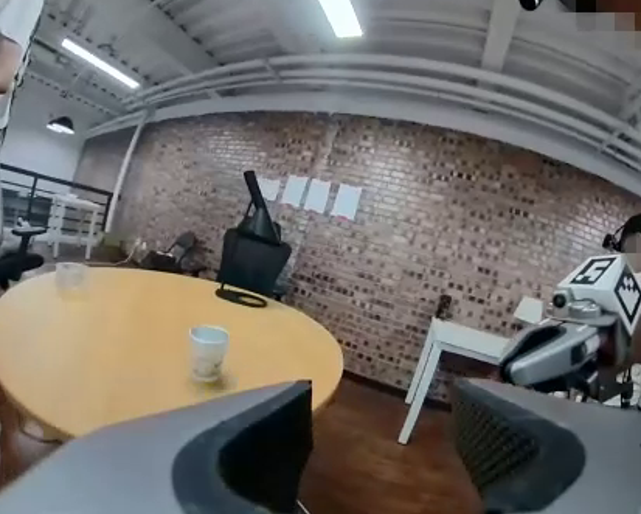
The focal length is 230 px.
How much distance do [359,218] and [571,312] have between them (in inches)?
71.77

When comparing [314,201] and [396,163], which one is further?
[314,201]

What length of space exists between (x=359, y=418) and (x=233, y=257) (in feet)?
4.731

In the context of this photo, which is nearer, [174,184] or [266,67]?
[266,67]

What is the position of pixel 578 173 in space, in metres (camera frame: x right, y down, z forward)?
(2.143, -0.807, 1.200)

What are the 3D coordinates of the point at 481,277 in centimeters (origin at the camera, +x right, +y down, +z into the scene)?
(121.8, 14.4, 149.6)

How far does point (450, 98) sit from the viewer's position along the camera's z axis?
148.2 centimetres

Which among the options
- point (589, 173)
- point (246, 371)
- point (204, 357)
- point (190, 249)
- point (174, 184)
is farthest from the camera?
point (174, 184)

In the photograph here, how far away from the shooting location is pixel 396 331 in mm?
1733

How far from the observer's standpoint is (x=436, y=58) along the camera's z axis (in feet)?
4.398

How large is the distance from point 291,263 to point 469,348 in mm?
1606

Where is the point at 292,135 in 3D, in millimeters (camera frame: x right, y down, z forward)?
(-318, -1218, 2301)

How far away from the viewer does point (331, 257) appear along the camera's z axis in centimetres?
201.0

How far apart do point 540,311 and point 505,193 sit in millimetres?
979

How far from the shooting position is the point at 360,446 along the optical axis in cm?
109.9

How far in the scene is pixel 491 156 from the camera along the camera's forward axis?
153.6 centimetres

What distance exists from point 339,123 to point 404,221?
116.3cm

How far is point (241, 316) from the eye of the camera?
0.804 m

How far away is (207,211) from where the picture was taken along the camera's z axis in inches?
105.03

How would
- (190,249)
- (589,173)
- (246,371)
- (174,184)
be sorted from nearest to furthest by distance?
1. (246,371)
2. (589,173)
3. (190,249)
4. (174,184)

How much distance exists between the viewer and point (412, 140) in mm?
1819

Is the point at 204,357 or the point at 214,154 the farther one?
the point at 214,154

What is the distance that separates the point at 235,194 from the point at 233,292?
1.813 m
